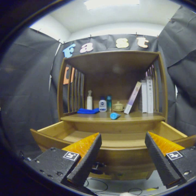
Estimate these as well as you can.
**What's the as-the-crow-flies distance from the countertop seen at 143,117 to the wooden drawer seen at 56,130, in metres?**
0.424 metres

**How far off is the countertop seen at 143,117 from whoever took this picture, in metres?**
0.355 metres

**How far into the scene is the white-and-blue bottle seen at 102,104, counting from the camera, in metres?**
0.677 metres

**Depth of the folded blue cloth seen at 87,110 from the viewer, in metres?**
0.603 metres

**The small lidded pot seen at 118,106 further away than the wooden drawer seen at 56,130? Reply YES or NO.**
YES

